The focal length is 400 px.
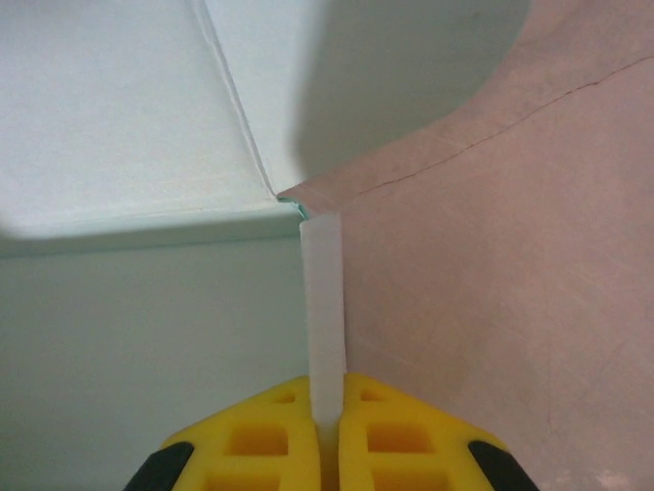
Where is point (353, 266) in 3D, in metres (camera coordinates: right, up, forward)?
(0.009, -0.005, 0.112)

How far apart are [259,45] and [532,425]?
4.96 inches

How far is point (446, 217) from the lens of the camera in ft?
0.34

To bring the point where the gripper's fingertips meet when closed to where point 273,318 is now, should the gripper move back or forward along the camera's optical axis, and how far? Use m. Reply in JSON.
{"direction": "forward", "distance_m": 0.022}

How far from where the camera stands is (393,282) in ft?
0.36

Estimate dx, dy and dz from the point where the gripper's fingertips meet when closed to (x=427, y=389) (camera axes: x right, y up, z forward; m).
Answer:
(0.027, -0.003, 0.015)

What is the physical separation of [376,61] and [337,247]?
0.206ft

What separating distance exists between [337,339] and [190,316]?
0.211 ft

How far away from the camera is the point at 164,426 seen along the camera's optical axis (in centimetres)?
12.3

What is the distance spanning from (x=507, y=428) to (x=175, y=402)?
0.10 m

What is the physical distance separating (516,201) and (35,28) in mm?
153

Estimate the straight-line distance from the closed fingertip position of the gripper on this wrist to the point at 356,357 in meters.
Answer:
0.02

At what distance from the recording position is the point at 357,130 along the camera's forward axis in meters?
0.11

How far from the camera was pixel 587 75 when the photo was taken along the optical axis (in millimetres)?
95

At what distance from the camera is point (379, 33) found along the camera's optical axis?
0.351 feet

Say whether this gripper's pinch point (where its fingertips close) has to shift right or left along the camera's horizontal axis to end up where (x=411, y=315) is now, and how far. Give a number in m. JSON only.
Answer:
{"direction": "right", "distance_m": 0.022}

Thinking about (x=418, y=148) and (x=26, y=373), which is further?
(x=26, y=373)

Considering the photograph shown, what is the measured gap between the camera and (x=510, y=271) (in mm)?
101

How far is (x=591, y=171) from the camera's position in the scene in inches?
3.76

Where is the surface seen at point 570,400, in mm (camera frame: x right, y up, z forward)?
(62, -38, 99)

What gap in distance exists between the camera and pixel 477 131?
0.10 metres

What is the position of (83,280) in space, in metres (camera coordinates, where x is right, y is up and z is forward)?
(-0.076, -0.011, 0.127)

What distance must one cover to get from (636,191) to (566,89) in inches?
1.15

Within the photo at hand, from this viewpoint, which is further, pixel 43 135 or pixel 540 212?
pixel 43 135

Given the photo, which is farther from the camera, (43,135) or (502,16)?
(43,135)
